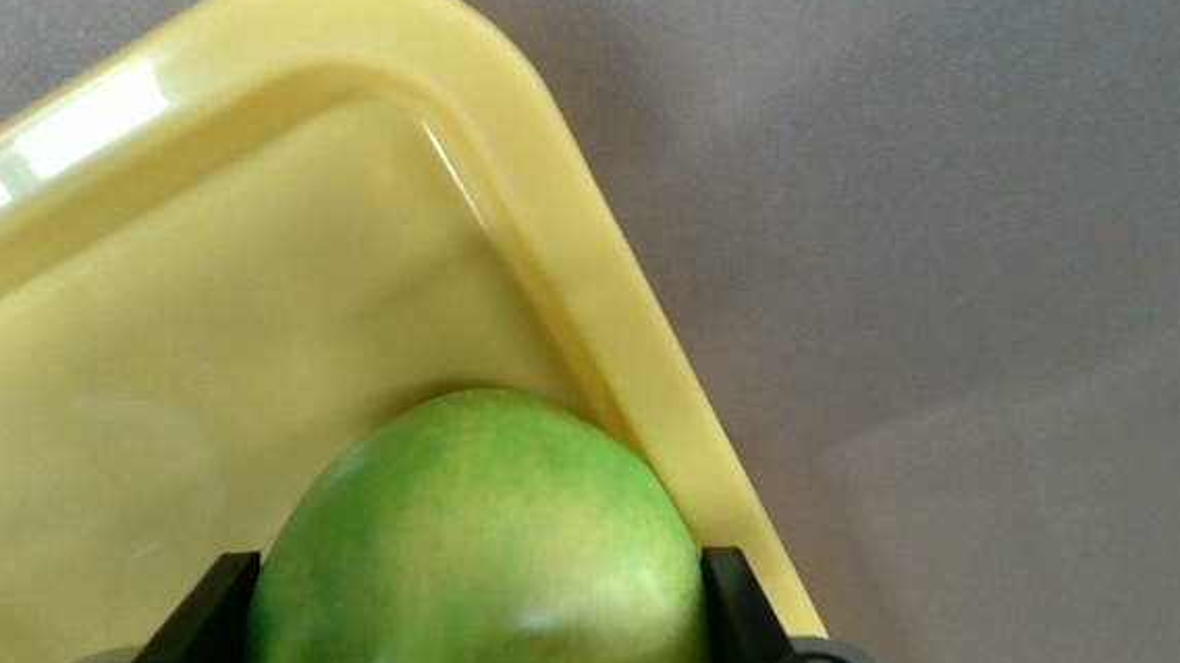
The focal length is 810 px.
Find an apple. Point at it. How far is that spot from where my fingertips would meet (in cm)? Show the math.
Where the fingertips would meet: at (481, 570), depth ≈ 16.4 cm
Apple: at (478, 574), depth ≈ 11.8 cm
Ahead = object depth − fingertip depth = 11.8 − 16.4 = -4.6 cm
Right of the fingertips ≈ 0.3 cm
Down from the fingertips ≈ -1.6 cm
Distance = √(ahead² + right² + down²) = √((-4.6)² + 0.3² + (-1.6)²) = 4.9 cm
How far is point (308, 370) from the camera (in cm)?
16.8
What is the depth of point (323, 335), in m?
0.164
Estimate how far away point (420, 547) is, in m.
0.120
